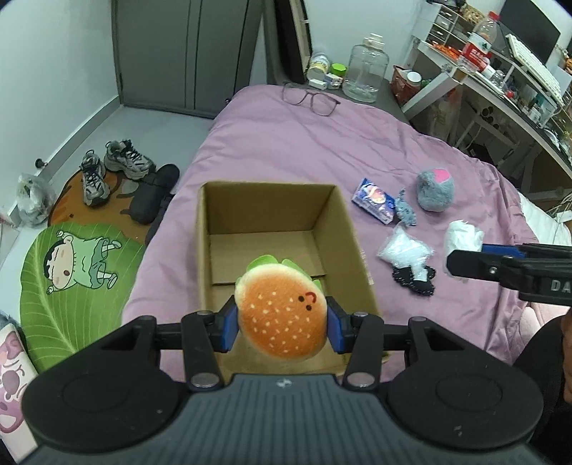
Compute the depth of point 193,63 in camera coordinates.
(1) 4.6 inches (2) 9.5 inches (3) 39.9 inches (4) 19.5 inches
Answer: 3
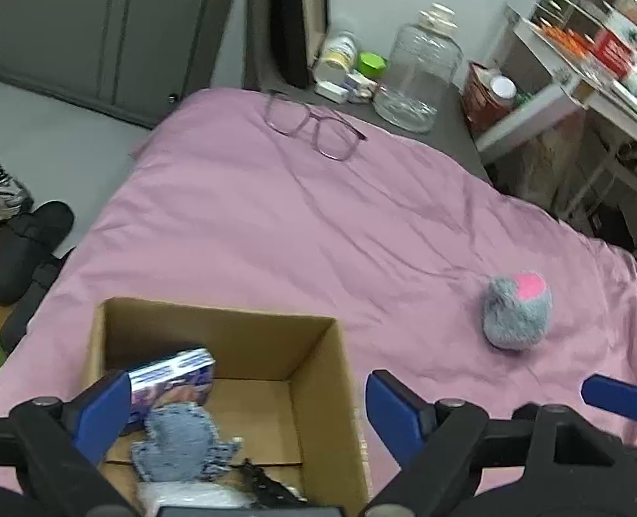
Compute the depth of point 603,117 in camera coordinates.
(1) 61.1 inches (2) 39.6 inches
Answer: 2
